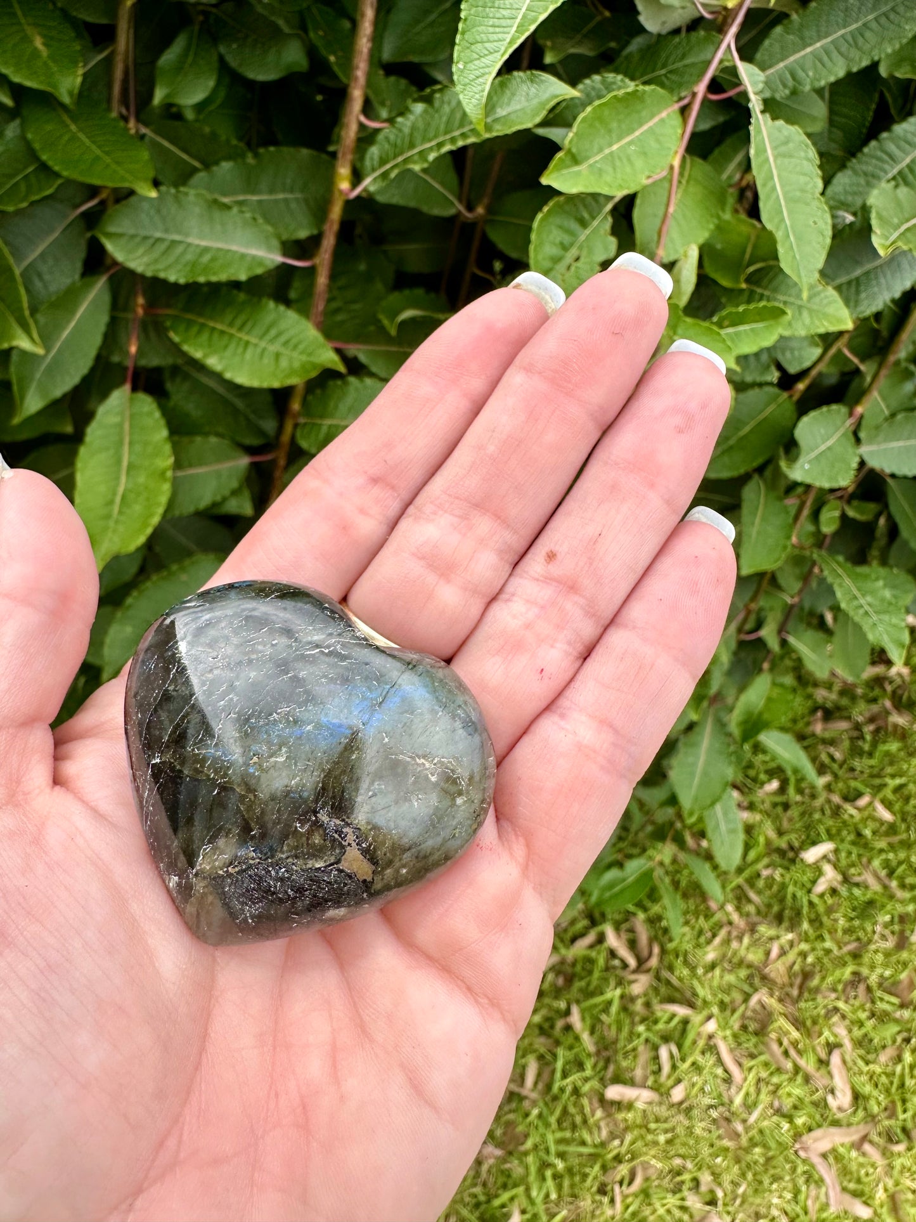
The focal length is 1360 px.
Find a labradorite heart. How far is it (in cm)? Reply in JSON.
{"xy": [295, 761], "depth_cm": 21.7}
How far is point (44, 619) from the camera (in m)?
0.218
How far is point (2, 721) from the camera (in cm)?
21.4
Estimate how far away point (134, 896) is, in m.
0.216
